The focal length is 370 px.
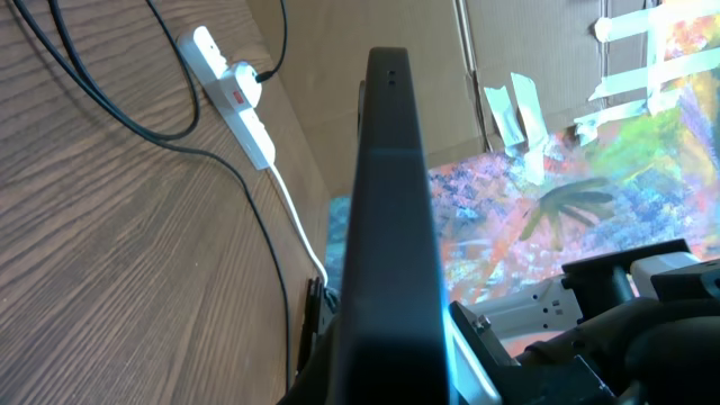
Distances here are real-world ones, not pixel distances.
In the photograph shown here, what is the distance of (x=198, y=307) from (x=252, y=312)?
0.099m

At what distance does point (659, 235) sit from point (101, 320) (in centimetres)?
144.9

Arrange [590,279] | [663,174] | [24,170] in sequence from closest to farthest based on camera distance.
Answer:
[24,170]
[590,279]
[663,174]

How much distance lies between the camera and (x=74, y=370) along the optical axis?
0.210 metres

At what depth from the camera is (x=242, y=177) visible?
490 mm

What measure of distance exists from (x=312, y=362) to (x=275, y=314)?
431 millimetres

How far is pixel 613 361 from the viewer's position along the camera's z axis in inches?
6.99

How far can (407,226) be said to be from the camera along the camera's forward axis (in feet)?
0.211

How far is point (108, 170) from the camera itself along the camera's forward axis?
0.907 ft

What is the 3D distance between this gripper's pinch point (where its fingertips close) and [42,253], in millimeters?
218

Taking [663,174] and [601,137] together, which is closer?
[601,137]

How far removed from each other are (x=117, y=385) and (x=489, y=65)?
0.905 m

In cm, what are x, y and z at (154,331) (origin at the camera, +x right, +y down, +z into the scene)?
(-15.6, 9.7, 27.4)

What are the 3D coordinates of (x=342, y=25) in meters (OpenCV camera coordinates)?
(-0.041, -0.396, 0.811)

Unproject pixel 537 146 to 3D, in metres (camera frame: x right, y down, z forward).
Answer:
(0.474, -0.152, 0.982)

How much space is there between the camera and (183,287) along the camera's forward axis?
321 millimetres

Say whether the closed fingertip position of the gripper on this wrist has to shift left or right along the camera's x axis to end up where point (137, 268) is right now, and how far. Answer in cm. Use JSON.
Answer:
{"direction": "left", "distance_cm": 16.9}

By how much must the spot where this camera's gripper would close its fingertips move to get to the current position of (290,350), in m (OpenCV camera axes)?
(-0.093, 0.163, 0.391)

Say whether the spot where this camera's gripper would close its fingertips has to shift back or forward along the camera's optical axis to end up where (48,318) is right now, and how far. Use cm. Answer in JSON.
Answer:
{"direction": "forward", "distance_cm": 10.9}

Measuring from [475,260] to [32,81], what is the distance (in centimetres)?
113.9

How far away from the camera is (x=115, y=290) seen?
0.251 m

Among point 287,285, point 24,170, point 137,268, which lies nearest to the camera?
point 24,170

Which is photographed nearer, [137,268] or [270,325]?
[137,268]

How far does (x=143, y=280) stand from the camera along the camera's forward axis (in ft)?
0.912

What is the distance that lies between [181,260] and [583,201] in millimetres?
1117

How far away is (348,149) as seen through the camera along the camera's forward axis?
0.952 metres
